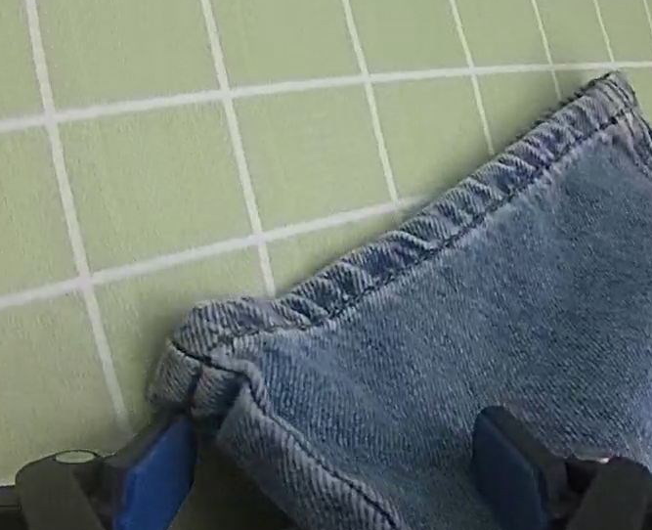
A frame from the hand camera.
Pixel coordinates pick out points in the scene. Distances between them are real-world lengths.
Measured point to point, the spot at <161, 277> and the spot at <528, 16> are 17.6 cm apart.
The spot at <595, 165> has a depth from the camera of 22.0 cm.
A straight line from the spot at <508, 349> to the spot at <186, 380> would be 8.2 cm long.
